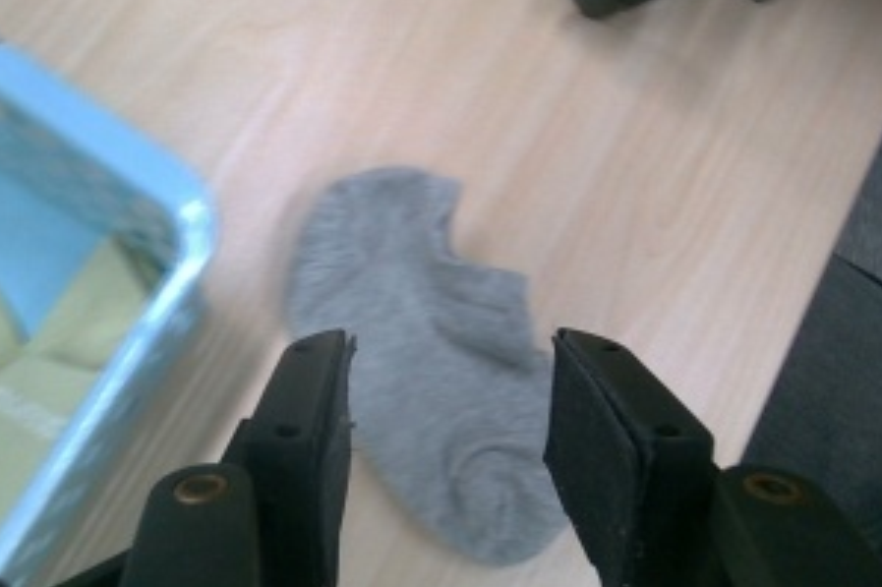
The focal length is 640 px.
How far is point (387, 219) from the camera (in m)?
0.228
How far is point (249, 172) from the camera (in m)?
0.231
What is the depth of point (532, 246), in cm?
24.7
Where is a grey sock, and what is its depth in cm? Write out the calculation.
Pixel: (452, 370)
Edge pixels: (337, 182), (546, 542)
Span in pixels = √((546 − 337)² + (542 − 182)²) = 416 px
Physical span ≈ 14.8 cm
Depth = focal length × physical span / span in pixels = 640 × 14.8 / 416 = 22.8 cm
